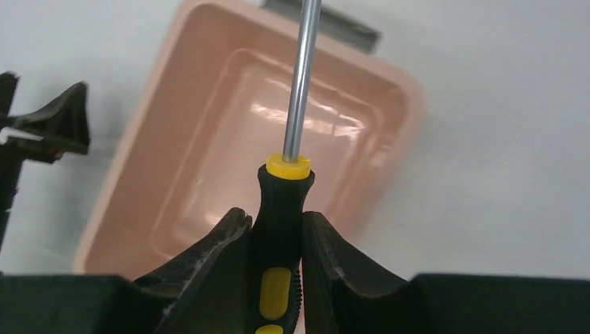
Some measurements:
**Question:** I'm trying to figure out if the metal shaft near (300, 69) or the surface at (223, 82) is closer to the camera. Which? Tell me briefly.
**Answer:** The metal shaft near (300, 69) is in front.

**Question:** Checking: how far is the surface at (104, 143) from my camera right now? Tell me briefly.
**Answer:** Somewhere near 445 mm.

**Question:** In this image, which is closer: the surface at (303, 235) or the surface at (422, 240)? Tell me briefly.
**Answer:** The surface at (303, 235), by the look of it.

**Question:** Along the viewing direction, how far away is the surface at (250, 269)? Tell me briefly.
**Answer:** Maybe 123 mm.

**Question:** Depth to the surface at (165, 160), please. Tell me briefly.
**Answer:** 356 mm or so.

